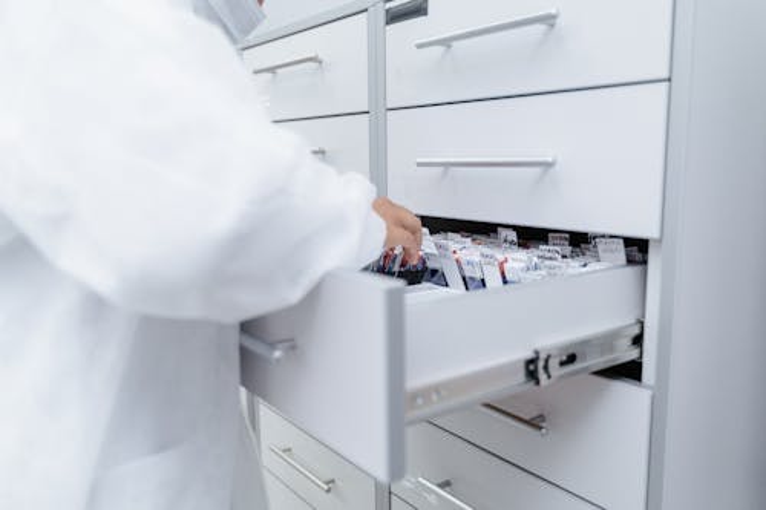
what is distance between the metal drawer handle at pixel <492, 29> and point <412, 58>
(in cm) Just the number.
25
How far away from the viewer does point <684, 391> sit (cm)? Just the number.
139
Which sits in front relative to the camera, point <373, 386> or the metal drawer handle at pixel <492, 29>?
point <373, 386>
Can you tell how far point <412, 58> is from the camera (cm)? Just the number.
167
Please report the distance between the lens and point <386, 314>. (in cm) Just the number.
105
